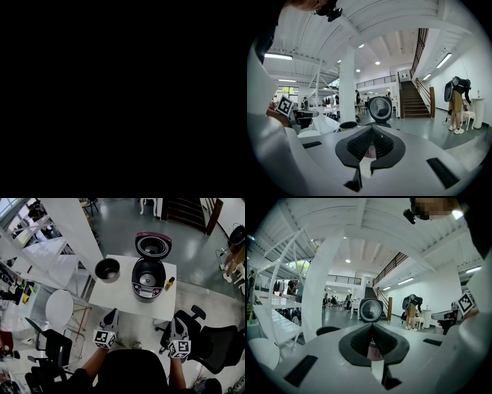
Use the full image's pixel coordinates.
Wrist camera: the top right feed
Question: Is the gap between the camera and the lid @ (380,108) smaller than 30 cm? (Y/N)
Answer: N.

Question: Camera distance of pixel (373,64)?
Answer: ~635.9 cm.

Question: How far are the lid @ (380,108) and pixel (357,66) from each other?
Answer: ~708.2 cm.

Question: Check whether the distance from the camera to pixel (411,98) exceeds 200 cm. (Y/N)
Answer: Y.

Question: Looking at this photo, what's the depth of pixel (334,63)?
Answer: ~175.0 cm.

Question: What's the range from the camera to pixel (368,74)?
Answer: ~688.3 cm.

